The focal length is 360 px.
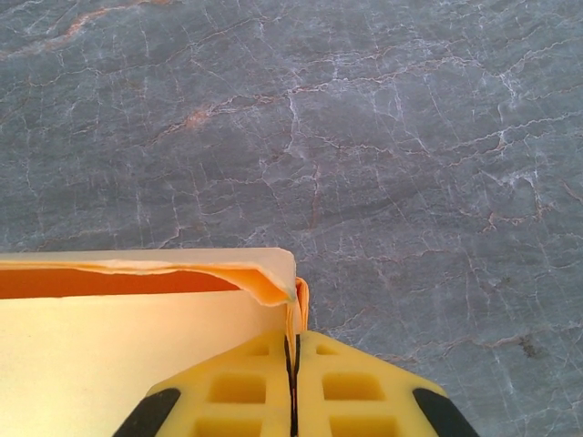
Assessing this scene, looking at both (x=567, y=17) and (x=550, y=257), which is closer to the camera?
(x=550, y=257)

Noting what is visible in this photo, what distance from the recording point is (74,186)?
0.703ft

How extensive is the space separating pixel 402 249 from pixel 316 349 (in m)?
0.141

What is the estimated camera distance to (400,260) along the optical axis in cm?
20.7

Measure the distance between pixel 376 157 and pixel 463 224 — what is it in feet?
0.217

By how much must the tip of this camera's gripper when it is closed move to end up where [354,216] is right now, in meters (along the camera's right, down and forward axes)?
(0.035, -0.035, 0.120)

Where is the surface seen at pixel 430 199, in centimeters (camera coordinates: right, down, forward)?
(8.2, -1.0, 21.7)

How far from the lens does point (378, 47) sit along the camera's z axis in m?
0.245

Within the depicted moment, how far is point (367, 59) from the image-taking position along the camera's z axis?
242 millimetres

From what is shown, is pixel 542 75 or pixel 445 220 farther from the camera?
pixel 542 75

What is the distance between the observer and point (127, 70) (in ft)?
0.774

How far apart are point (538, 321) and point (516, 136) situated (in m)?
0.116

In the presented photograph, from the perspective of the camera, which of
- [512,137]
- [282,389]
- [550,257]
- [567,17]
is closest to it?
[282,389]

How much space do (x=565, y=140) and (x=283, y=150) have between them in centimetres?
18.3

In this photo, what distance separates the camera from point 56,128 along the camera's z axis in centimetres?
22.4

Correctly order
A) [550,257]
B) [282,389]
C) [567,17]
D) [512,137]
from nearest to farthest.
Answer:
[282,389] → [550,257] → [512,137] → [567,17]

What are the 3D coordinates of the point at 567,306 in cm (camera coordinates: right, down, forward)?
(15.6, 5.2, 20.1)

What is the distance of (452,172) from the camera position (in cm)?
22.2

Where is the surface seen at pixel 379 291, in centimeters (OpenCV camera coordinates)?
(4.8, 4.3, 20.2)

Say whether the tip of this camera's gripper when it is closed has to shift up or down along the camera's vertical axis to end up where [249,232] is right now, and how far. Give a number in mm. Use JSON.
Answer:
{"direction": "up", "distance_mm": 25}

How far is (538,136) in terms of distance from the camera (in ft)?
0.753

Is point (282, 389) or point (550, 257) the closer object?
point (282, 389)

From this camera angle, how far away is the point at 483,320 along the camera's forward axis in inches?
7.82

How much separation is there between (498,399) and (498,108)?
0.177 metres

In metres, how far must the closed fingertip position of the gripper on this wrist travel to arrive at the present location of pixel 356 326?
0.112

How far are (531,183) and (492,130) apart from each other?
0.041 metres

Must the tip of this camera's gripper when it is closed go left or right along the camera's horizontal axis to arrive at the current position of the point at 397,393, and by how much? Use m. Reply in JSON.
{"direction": "right", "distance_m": 0.017}
